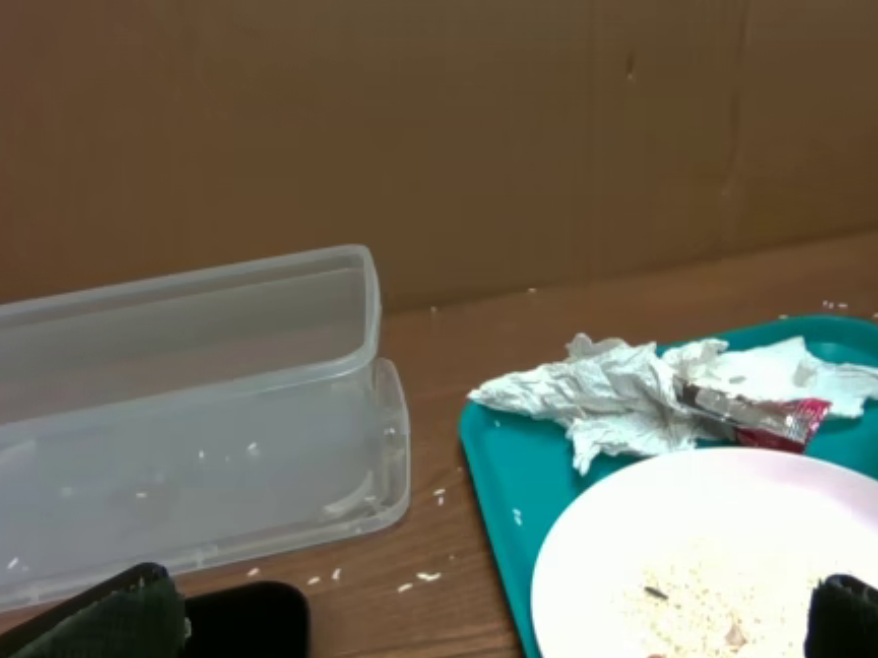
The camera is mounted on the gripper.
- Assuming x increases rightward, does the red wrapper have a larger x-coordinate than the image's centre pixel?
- Yes.
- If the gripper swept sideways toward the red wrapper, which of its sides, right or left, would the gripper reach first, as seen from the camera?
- Left.
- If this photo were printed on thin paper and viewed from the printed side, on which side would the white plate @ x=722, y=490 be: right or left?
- Right.
